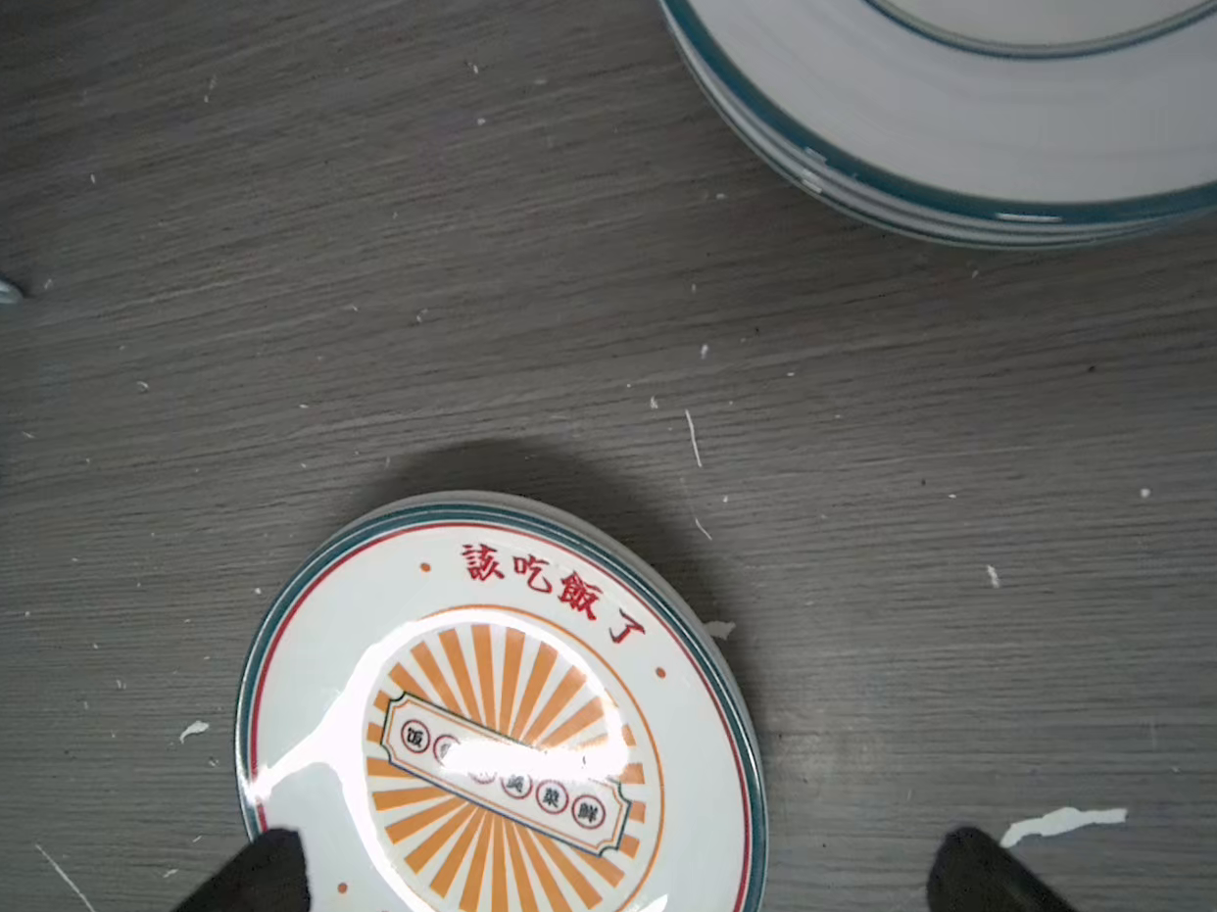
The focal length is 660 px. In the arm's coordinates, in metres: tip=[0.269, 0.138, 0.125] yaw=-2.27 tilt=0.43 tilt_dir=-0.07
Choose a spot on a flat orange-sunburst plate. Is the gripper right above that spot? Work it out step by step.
Flat orange-sunburst plate: pixel (502, 764)
Going straight down, the gripper lands at: (720, 644)
Error right in the image ≈ -0.068 m
Error up in the image ≈ -0.045 m
Image right, in the arm's axes = (cos(yaw), sin(yaw)) = (cos(-2.27), sin(-2.27)) = (-0.644, -0.765)
Image up, in the arm's axes = (-sin(yaw), cos(yaw)) = (0.765, -0.644)
Move = error right × image right + error up × image up = -0.068 × (-0.644, -0.765) + (-0.045) × (0.765, -0.644) = (0.009, 0.081) m
Goal = tip + move = (0.269, 0.138) + (0.009, 0.081) = (0.278, 0.219) m
Length of the move = √(0.009² + 0.081²) = 0.081 m
Lined up (within 0.02 m)? 0.081 ≥ 0.02, so no
